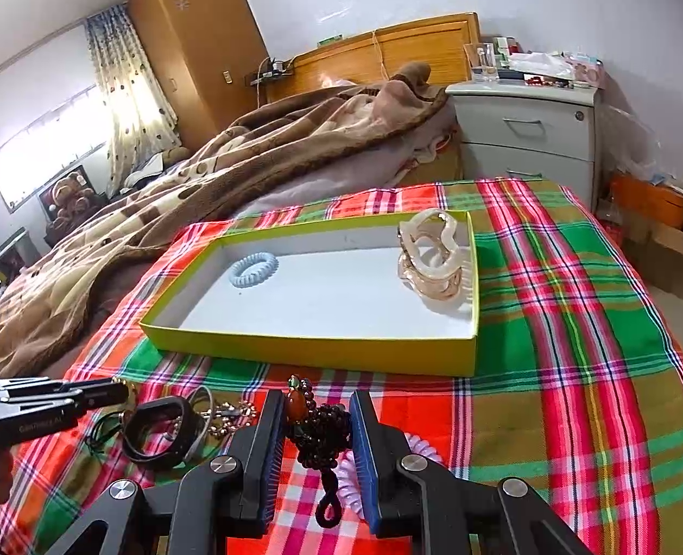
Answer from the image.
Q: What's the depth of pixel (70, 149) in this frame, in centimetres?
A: 181.3 centimetres
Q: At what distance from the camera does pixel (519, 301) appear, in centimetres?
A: 21.8 centimetres
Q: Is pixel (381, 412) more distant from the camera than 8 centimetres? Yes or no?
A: yes
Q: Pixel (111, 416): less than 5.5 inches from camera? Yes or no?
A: no
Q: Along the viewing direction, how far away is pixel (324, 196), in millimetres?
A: 670 millimetres
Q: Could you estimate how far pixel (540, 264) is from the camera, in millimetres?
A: 240 millimetres
